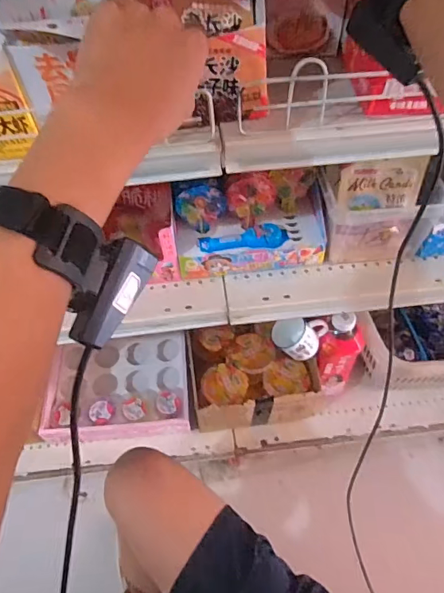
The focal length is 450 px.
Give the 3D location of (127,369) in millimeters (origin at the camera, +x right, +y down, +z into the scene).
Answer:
(-219, 168, 1040)

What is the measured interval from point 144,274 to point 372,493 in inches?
37.68

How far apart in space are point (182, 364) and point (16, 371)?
2.579 ft

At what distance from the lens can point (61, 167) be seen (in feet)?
0.780

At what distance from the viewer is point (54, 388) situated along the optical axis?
0.988 meters

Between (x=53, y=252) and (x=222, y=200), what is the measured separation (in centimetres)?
40.6

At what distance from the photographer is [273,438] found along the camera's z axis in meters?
0.954

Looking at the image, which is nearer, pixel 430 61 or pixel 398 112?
pixel 430 61

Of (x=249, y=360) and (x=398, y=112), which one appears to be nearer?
(x=398, y=112)

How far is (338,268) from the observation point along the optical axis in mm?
668

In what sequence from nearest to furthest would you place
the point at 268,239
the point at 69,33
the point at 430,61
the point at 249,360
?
the point at 430,61 < the point at 69,33 < the point at 268,239 < the point at 249,360

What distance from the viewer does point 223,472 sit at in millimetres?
1078

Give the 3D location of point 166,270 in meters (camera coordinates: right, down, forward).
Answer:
(-0.080, -0.038, 0.640)

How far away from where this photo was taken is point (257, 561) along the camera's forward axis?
1.972ft

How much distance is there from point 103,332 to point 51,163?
0.328ft

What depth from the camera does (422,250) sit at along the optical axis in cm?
65.7

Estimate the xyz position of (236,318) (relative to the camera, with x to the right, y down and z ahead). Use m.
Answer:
(0.021, 0.031, 0.654)

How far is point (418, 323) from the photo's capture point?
1047 millimetres

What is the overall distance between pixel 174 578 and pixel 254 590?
0.356 ft

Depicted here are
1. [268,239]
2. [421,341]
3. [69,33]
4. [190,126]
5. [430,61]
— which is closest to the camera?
[430,61]

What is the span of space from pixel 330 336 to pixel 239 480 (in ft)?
1.512

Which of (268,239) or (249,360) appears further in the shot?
(249,360)

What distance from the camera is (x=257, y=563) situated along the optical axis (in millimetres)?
599
